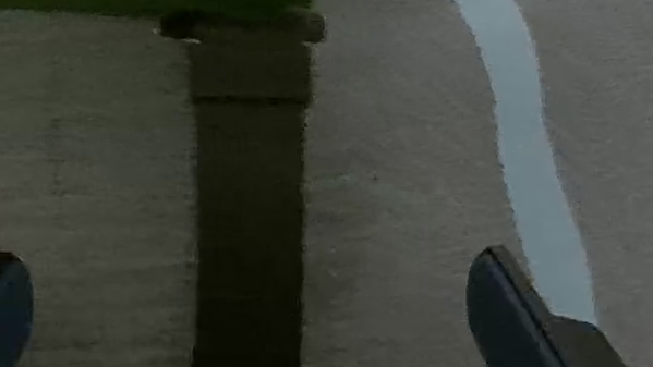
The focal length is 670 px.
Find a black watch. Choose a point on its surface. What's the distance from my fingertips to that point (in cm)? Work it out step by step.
Where the fingertips would meet: pixel (257, 270), depth ≈ 12.9 cm
Black watch: pixel (251, 235), depth ≈ 12.0 cm
Ahead = object depth − fingertip depth = 12.0 − 12.9 = -0.9 cm
Right of the fingertips ≈ -0.1 cm
Down from the fingertips ≈ -0.9 cm
Straight-line distance = √(ahead² + right² + down²) = √((-0.9)² + (-0.1)² + (-0.9)²) = 1.3 cm
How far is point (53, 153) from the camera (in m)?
0.142
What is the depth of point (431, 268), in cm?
13.4
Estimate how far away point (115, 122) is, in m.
0.147
